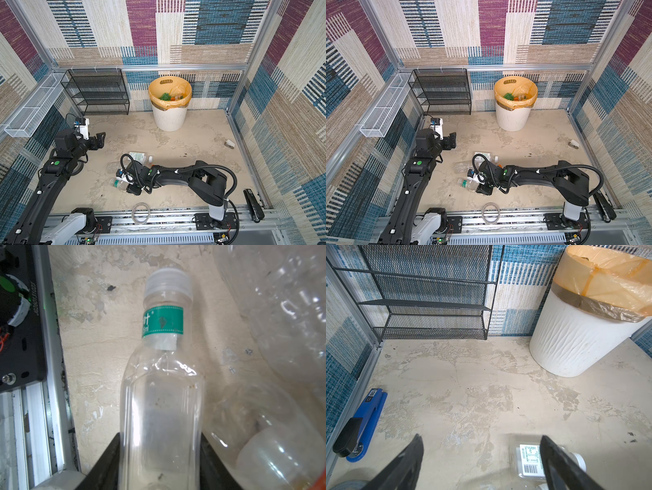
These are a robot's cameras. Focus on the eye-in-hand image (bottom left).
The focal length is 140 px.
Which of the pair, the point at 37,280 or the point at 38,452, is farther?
the point at 37,280

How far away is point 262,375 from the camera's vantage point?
0.435 feet

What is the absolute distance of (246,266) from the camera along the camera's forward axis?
0.10 meters

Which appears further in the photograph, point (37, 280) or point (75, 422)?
point (37, 280)

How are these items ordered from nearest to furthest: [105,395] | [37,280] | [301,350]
[301,350], [105,395], [37,280]

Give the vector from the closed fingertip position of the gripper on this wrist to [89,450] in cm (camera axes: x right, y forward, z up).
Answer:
(-7.3, 4.7, -3.2)

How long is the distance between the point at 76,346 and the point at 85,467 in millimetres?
123

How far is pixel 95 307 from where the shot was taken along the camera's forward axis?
16.2cm

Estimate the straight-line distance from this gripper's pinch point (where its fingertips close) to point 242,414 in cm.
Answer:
8.6

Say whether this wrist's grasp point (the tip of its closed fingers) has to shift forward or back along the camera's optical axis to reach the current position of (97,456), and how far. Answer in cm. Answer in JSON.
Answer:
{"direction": "forward", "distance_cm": 4.6}

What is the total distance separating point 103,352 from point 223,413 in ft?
0.46

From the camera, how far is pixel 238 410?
0.13 meters

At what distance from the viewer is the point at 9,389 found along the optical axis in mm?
155

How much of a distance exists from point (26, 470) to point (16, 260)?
9.60 inches

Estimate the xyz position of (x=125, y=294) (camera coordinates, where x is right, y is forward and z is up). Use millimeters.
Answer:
(-45, 160, 80)

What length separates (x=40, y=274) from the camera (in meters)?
0.18

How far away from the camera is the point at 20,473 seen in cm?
14.7

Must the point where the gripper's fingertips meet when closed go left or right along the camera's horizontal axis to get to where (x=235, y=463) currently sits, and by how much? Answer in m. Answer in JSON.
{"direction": "right", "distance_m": 0.069}

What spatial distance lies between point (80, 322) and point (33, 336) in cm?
5.6

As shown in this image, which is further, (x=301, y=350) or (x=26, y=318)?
(x=26, y=318)

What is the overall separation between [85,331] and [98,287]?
0.05 metres

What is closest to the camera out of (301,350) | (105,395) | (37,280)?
(301,350)

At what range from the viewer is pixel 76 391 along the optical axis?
152 millimetres

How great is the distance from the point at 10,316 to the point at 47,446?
0.14 metres

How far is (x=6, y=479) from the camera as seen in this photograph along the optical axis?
0.15 m

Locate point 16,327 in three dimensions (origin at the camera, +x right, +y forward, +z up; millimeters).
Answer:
(-178, 159, 45)

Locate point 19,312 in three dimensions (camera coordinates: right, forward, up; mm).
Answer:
(-167, 153, 60)
